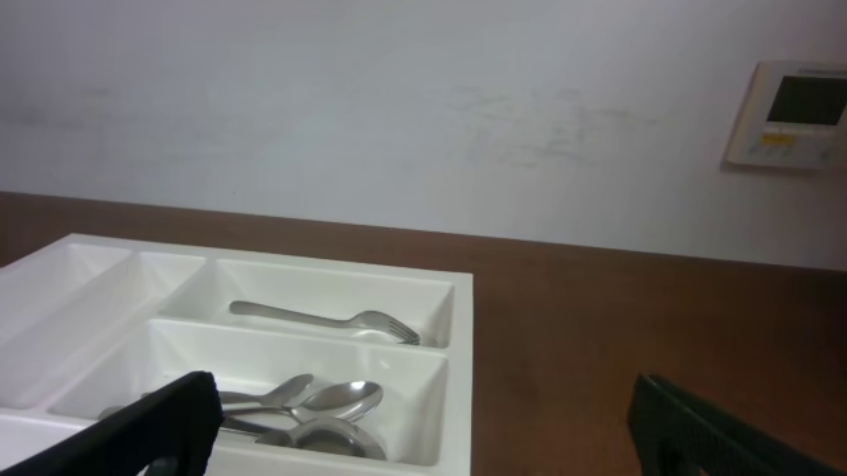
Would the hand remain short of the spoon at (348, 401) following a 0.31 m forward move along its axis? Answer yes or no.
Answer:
No.
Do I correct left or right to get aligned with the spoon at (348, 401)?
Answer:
Left.
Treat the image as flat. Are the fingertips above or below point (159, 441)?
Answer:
Above.
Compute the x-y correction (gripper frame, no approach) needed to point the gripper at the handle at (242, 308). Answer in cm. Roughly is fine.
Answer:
18 cm left, then 17 cm down.
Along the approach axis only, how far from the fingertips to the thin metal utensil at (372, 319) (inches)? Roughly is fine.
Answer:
Approx. 11 in.
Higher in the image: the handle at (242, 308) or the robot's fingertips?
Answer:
The handle at (242, 308).
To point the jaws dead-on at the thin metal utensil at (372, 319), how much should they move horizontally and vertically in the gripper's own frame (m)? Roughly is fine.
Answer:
0.05 m left, then 0.17 m down.
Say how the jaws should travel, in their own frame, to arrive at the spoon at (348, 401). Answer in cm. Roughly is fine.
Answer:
5 cm left, then 17 cm down, then 16 cm forward.
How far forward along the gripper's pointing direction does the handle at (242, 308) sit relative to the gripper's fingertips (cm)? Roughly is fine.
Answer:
Approx. 28 cm.
